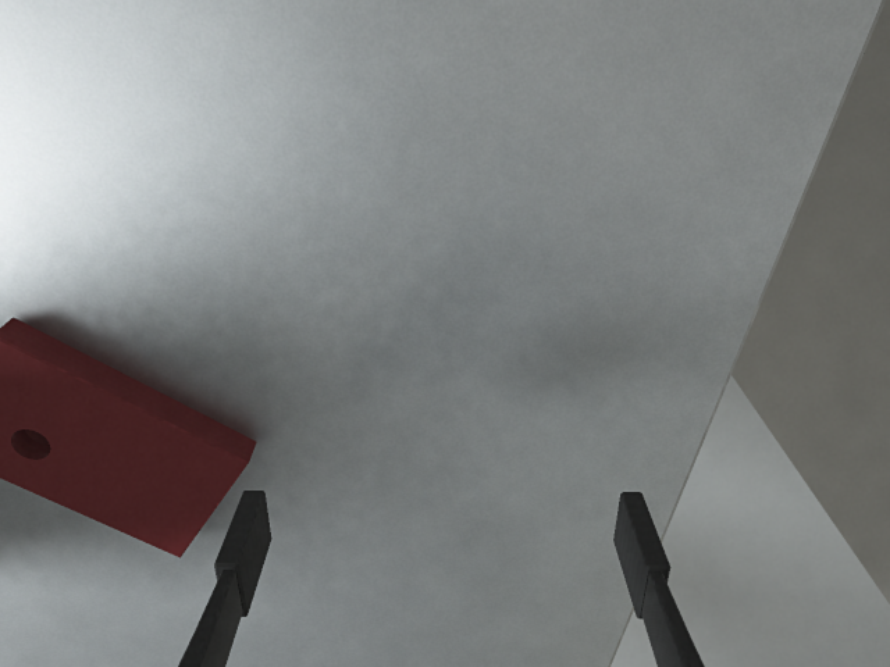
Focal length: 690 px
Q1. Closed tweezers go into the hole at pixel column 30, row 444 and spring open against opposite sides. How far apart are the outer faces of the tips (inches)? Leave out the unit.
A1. 0.4

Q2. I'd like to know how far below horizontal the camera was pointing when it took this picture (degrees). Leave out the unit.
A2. 61

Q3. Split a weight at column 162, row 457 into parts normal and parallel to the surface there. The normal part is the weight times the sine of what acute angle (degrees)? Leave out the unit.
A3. 90

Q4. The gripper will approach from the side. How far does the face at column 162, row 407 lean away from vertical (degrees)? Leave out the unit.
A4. 0

